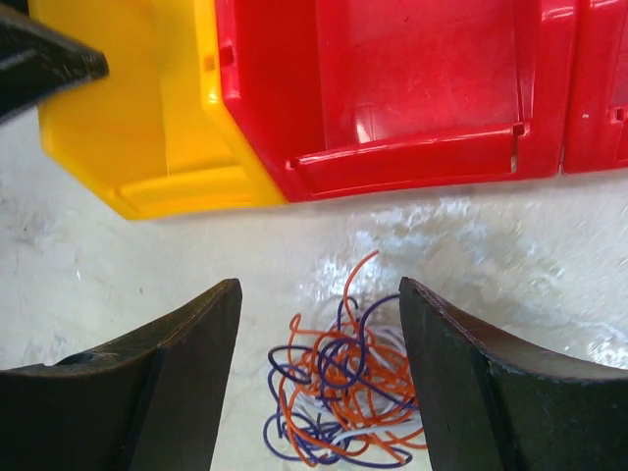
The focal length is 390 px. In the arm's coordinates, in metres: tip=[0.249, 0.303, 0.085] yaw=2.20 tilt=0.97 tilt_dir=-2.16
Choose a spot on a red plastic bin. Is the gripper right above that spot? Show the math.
Red plastic bin: at (354, 97)
Where the gripper would land: (376, 274)
Error right in the image ≈ -0.009 m
Error up in the image ≈ 0.095 m
Image right, in the arm's axes = (cos(yaw), sin(yaw)) = (cos(2.20), sin(2.20)) = (-0.589, 0.808)
Image up, in the arm's axes = (-sin(yaw), cos(yaw)) = (-0.808, -0.589)
Move = error right × image right + error up × image up = -0.009 × (-0.589, 0.808) + 0.095 × (-0.808, -0.589) = (-0.071, -0.063) m
Goal = tip + move = (0.249, 0.303) + (-0.071, -0.063) = (0.178, 0.240) m
Length of the move = √((-0.071)² + (-0.063)²) = 0.095 m
Lined up (within 0.02 m)? 0.095 ≥ 0.02, so no
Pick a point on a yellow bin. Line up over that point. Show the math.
Yellow bin: at (149, 136)
Where the gripper would land: (376, 274)
Error right in the image ≈ -0.155 m
Error up in the image ≈ 0.091 m
Image right, in the arm's axes = (cos(yaw), sin(yaw)) = (cos(2.20), sin(2.20)) = (-0.589, 0.808)
Image up, in the arm's axes = (-sin(yaw), cos(yaw)) = (-0.808, -0.589)
Move = error right × image right + error up × image up = -0.155 × (-0.589, 0.808) + 0.091 × (-0.808, -0.589) = (0.018, -0.179) m
Goal = tip + move = (0.249, 0.303) + (0.018, -0.179) = (0.267, 0.124) m
Length of the move = √(0.018² + (-0.179)²) = 0.180 m
Lined up before the move (within 0.02 m)? 0.180 ≥ 0.02, so no
